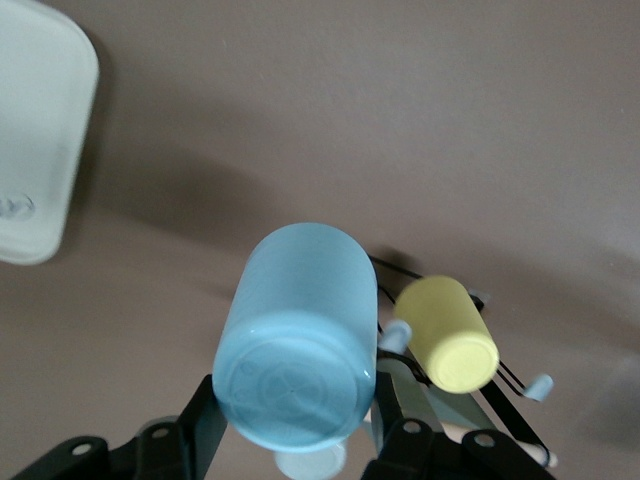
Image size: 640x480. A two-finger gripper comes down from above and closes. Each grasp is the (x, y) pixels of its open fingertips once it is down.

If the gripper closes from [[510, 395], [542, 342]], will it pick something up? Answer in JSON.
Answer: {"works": true}

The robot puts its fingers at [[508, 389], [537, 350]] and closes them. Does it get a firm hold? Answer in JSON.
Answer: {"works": true}

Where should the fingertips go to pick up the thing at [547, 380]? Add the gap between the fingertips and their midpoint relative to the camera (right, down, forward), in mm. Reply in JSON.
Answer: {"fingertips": [[505, 364], [534, 374]], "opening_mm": 39, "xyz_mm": [191, 121, 373]}

